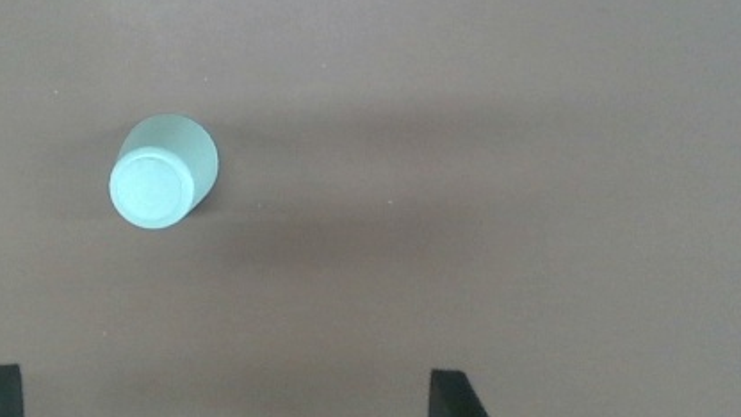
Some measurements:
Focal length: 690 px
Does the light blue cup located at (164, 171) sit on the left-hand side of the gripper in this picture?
Yep
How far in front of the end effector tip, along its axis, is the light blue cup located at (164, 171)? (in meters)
It's 0.291 meters.
